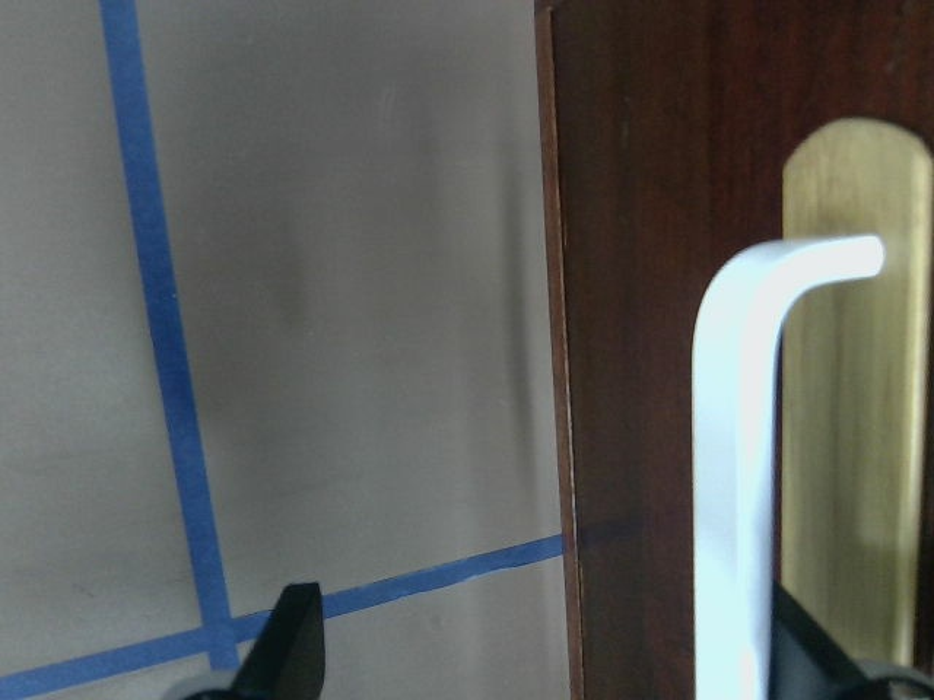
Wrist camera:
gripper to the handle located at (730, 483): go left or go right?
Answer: right
